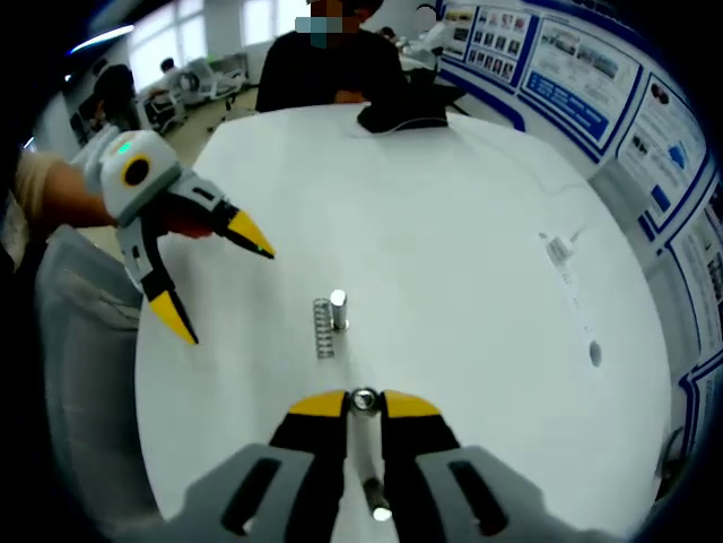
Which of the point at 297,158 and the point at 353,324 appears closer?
the point at 353,324

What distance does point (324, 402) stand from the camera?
8.6cm

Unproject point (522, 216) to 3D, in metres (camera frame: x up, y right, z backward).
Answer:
(0.107, 0.265, -0.327)

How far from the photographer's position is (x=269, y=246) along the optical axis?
0.586 feet

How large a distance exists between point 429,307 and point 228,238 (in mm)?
199

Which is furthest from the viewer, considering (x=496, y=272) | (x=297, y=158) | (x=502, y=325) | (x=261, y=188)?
(x=297, y=158)

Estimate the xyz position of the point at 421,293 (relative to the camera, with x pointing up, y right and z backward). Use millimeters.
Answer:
(-14, 58, -237)

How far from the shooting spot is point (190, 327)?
142 millimetres

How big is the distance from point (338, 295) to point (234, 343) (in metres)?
0.118

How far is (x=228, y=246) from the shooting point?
9.66 inches

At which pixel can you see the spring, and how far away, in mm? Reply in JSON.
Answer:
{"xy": [323, 329], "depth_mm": 206}

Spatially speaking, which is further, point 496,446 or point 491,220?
point 491,220

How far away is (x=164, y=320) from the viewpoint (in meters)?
0.127

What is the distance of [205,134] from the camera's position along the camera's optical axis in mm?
1856

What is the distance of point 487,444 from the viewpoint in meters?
0.163

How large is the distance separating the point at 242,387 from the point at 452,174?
41.6 centimetres

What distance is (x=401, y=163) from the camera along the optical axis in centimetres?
35.5

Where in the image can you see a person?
(329, 62)

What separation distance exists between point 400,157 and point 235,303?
336 millimetres
